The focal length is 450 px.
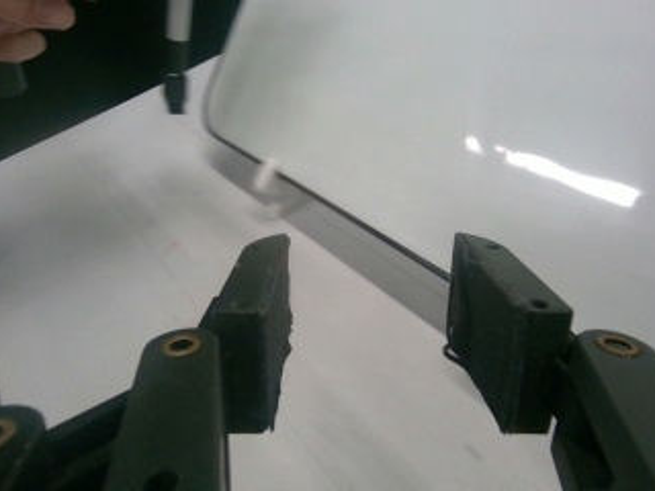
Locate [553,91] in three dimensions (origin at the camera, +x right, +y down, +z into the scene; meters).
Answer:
(0.085, -0.058, 0.166)

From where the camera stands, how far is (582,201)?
15.4 centimetres

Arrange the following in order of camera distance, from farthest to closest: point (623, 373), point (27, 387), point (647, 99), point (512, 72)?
point (27, 387) → point (512, 72) → point (647, 99) → point (623, 373)

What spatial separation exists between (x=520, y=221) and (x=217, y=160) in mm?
260

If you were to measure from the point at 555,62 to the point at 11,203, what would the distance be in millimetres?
427

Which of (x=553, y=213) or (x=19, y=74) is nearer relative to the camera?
(x=553, y=213)

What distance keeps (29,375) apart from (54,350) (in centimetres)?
1.7

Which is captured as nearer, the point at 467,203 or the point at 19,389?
the point at 467,203

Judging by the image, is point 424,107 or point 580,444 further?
point 424,107

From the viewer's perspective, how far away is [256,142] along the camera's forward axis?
0.291 m

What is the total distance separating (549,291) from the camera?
7.6 cm

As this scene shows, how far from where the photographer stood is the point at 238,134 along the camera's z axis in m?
0.308

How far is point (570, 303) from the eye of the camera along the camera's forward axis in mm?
152

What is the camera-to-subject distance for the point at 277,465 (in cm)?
17.8

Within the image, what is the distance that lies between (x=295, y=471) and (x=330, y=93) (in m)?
0.191

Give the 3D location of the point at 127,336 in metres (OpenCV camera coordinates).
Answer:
(-0.111, 0.051, 0.248)

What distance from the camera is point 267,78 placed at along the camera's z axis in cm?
29.3

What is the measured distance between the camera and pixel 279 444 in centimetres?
18.5

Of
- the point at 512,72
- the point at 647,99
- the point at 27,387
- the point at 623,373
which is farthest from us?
the point at 27,387

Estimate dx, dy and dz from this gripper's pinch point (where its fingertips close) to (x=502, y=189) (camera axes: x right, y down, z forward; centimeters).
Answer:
(5.9, -2.9, 6.2)

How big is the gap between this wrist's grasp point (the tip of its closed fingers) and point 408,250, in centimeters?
9.2

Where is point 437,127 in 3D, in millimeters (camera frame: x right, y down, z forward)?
(49, -53, 199)

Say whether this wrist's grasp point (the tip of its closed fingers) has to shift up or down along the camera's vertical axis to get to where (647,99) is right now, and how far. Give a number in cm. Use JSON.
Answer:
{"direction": "up", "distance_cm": 5.5}

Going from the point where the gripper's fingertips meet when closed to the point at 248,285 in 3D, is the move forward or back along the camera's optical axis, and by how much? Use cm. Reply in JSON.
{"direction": "back", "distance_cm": 3.1}

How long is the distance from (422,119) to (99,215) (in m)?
0.263

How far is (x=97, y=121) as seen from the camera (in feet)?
1.553
